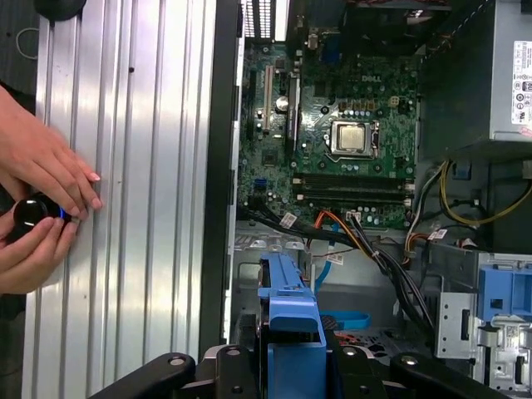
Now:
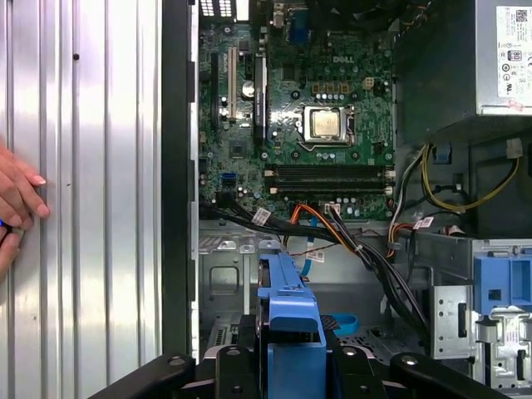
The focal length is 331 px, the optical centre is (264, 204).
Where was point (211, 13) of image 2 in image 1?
[252, 35]
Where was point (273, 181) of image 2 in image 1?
[300, 188]
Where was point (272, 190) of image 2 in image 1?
[298, 197]
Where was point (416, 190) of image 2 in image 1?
[435, 203]
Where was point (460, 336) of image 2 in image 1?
[462, 339]
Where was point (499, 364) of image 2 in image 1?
[499, 367]
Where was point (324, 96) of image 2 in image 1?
[351, 112]
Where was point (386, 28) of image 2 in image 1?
[412, 53]
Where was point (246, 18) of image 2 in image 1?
[283, 39]
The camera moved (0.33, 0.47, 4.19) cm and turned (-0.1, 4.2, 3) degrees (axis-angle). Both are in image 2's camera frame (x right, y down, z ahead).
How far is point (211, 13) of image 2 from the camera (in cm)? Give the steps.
Match in image 1: (252, 35)
Lens distortion: small
Corrected for the turn = (252, 35) rotated by (0.1, -4.2, -3) degrees = (219, 35)
Parallax in y = 35 - 13 = 22 px
Pixels from centre = 35 - 204 = -169 px
Depth = (focal length × move down - pixels from centre × move ahead) / parallax = (331 × 0.47 - (-169) × 4.19) / 22 = (155.57 - (-708.11)) / 22 = 863.68 / 22 = 39.3 cm
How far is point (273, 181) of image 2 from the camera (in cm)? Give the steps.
Match in image 1: (300, 188)
Lens distortion: small
Corrected for the turn = (300, 188) rotated by (0.1, -4.2, -3) degrees = (275, 186)
Parallax in y = 186 - 181 = 5 px, too small to triangulate
Estimated depth ≈ 40.0 cm
